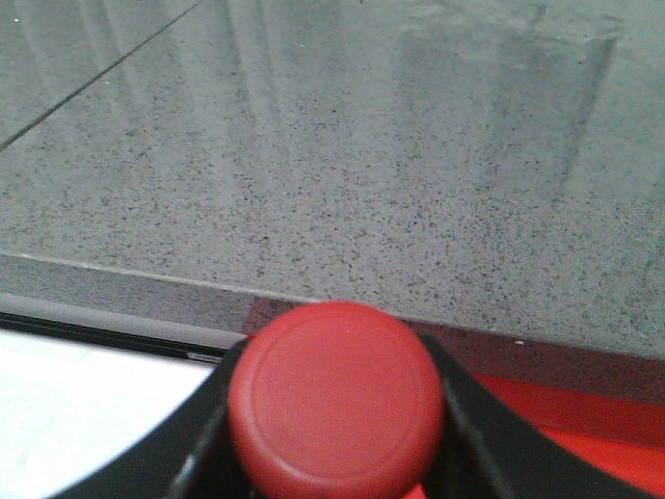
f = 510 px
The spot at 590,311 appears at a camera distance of 0.271 m.
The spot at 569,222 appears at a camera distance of 0.327 m.
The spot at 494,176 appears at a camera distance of 0.368 m.
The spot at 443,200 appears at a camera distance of 0.346 m.
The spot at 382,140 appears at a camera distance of 0.407 m.
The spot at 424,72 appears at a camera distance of 0.507 m.
